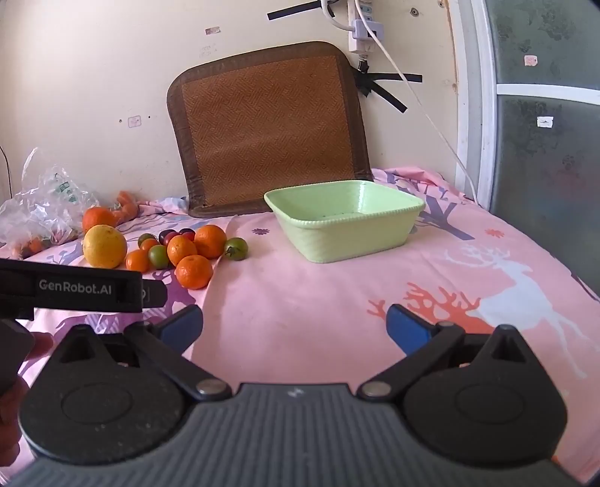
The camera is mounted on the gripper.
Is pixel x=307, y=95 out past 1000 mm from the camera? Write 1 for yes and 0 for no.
0

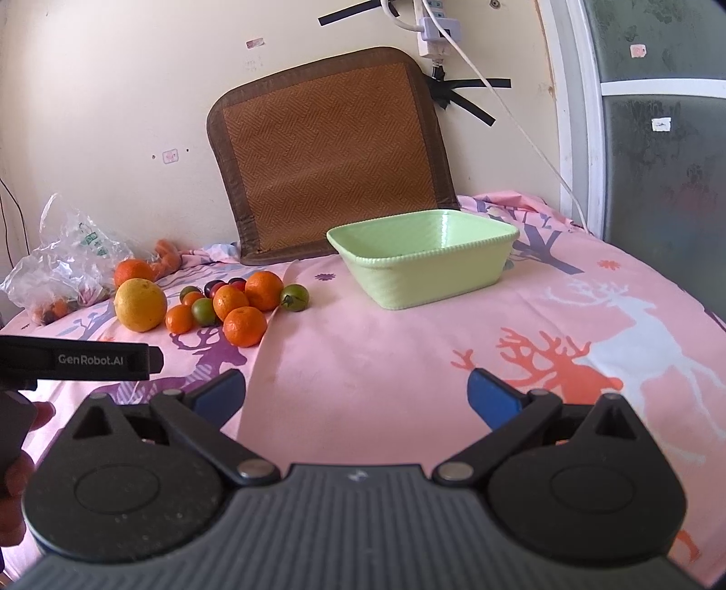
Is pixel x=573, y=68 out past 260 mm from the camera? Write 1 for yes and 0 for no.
1

